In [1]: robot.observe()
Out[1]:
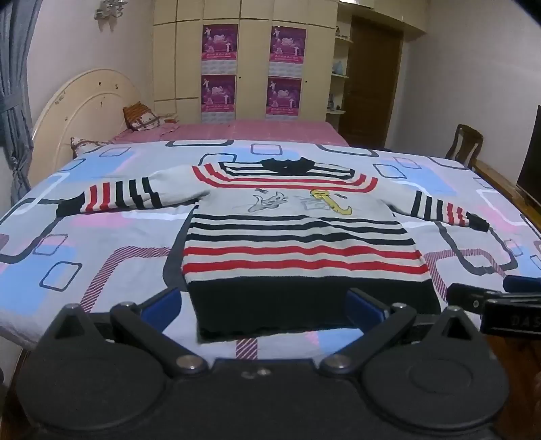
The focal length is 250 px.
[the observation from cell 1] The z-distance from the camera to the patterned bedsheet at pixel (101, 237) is 42.3 centimeters.
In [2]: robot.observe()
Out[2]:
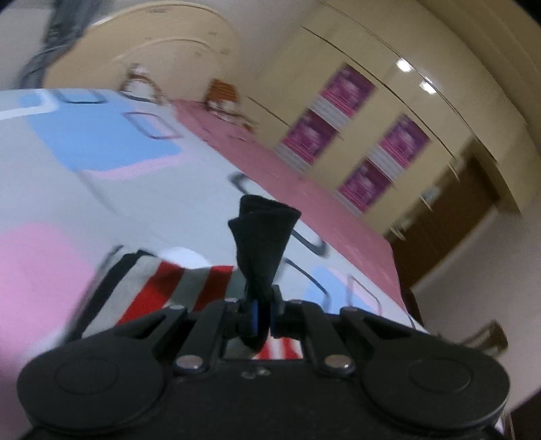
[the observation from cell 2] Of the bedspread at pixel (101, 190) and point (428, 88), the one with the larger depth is point (428, 88).
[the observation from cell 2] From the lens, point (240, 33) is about 138.5 centimeters away.
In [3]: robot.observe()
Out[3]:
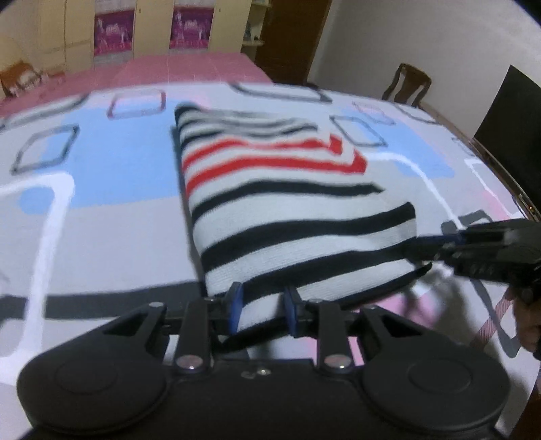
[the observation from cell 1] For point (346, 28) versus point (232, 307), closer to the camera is point (232, 307).
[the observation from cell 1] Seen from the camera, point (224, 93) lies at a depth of 264.6 centimeters.
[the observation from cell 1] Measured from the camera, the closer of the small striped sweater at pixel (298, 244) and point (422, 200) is the small striped sweater at pixel (298, 244).
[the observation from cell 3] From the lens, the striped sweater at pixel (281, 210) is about 20.6 centimeters away.
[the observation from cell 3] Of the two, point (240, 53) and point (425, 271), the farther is point (240, 53).
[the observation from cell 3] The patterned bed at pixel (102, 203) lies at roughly 22.3 centimeters from the camera.
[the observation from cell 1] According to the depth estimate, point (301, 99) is 276.5 centimeters from the camera.
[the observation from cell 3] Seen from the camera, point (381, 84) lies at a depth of 223.0 centimeters.
